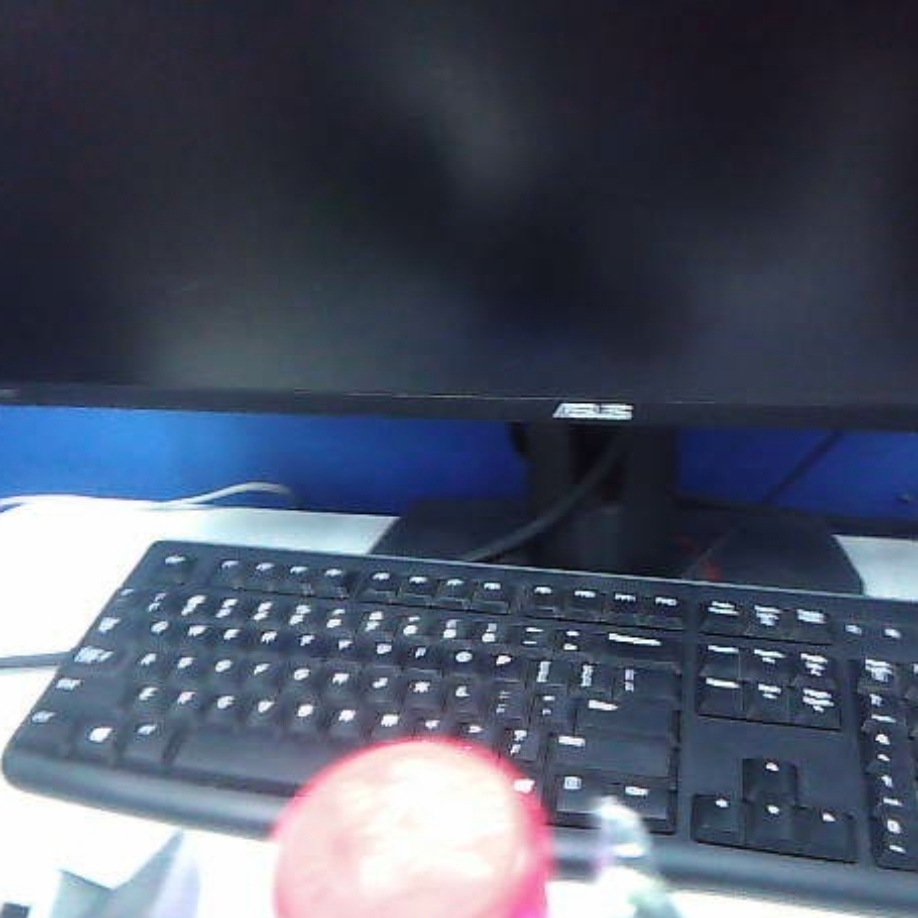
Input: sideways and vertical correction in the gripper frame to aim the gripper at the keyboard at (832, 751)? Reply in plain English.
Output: To center the keyboard at (832, 751) on the tool axis, the gripper moves 143 mm right and 201 mm down.
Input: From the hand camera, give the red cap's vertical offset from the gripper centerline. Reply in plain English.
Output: Viewed through the wrist-mounted camera, the red cap is displaced vertically from the gripper's boresight by 6 mm down.
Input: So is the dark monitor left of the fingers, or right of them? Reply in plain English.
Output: Relative to my fingers, the dark monitor is on my right.
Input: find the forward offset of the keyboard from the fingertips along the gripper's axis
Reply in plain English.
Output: To be level with the keyboard, the gripper must still advance 196 mm.
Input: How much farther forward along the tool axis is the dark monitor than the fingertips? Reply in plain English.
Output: The along-axis distance from the fingertips to the dark monitor works out to 280 mm.
